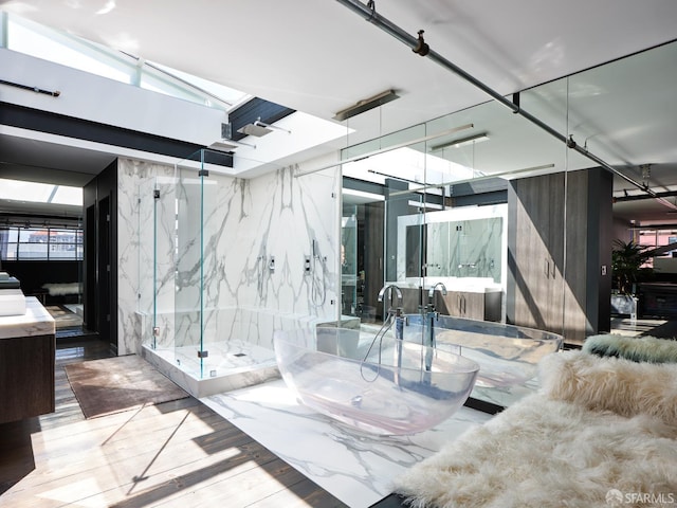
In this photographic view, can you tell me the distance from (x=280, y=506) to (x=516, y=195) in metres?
2.57

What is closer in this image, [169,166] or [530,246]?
[530,246]

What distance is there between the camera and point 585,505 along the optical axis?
1153 mm

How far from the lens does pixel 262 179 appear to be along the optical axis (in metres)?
6.00

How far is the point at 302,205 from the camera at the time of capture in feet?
17.3

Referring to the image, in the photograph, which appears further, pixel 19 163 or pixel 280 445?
pixel 19 163

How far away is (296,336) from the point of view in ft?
11.6

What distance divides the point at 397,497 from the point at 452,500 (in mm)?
181

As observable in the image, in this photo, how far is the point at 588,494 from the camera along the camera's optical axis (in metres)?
1.20

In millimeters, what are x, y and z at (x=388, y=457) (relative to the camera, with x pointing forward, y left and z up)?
(2486, -310, -1258)

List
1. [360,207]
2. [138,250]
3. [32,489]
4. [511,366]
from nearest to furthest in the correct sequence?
[32,489] → [511,366] → [360,207] → [138,250]

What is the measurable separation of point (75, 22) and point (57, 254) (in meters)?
4.10

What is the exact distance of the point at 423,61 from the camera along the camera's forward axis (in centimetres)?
273

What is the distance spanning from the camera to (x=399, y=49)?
259 cm

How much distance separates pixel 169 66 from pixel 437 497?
3056 millimetres

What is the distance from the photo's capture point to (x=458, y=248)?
11.0ft

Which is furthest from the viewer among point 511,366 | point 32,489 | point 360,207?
point 360,207

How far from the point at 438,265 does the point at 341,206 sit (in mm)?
1619

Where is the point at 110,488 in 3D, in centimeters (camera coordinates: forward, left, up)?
(216, 122, -126)

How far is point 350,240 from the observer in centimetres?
468

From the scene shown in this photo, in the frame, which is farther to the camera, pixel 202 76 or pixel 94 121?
pixel 94 121

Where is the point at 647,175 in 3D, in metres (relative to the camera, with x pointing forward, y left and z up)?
(2.44, -1.88, 0.48)

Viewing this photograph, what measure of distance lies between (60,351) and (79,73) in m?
3.44
